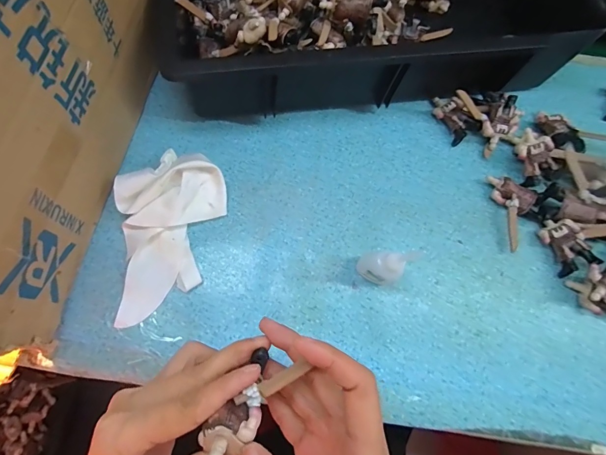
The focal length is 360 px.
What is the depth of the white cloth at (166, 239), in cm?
33.7
